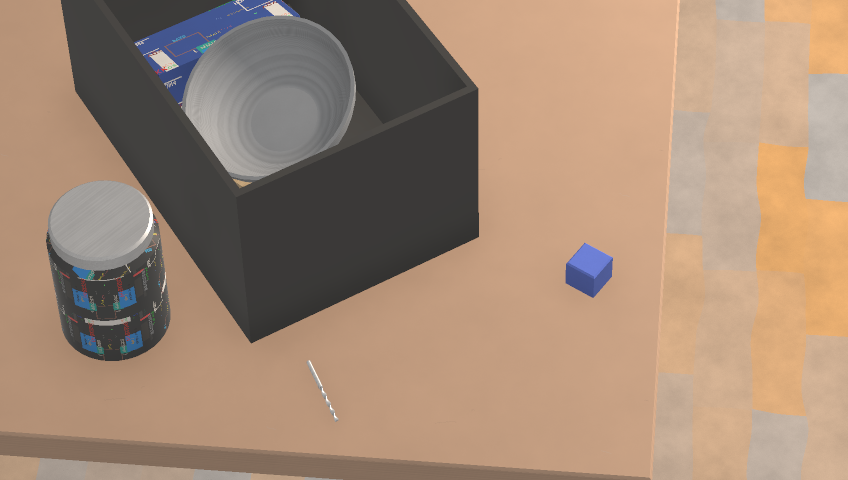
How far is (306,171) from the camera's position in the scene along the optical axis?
6.744ft

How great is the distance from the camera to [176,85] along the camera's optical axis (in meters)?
2.226

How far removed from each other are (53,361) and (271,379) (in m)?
0.165

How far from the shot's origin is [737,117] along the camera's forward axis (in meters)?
3.402

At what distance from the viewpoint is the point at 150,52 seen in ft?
7.366

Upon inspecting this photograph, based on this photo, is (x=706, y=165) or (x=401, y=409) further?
(x=706, y=165)

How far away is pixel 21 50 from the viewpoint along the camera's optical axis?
2.360m

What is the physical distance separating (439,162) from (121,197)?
0.236 m

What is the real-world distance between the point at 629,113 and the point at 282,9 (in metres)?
0.290

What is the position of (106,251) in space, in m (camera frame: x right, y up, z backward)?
(-0.228, -0.008, -2.065)

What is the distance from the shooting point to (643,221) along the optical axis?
87.96 inches

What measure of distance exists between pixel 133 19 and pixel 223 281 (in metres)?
0.262

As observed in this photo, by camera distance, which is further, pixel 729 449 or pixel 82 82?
pixel 729 449

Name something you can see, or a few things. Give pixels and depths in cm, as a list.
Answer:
- bowl (271, 95): 222.3 cm

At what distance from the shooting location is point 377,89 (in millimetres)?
2276

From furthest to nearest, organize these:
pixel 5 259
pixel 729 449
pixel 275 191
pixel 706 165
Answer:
pixel 706 165 > pixel 729 449 > pixel 5 259 > pixel 275 191

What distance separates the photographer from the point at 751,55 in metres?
3.465

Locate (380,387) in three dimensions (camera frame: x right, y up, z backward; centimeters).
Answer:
(-3.2, -10.9, -213.6)
